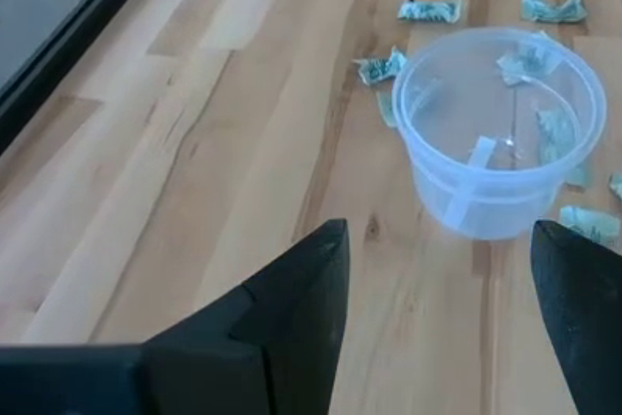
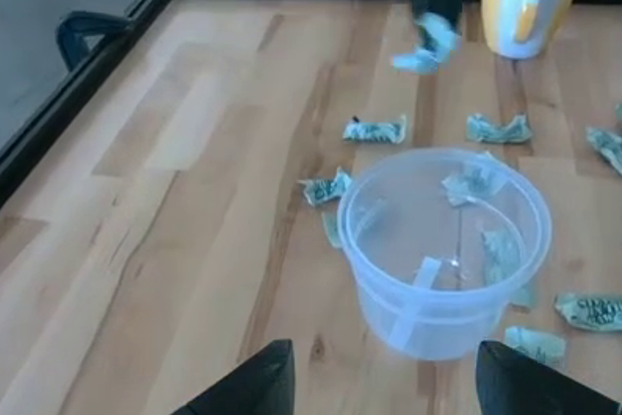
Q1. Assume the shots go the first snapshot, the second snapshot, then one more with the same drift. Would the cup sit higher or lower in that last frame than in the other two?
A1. lower

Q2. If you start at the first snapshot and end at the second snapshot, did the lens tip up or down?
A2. up

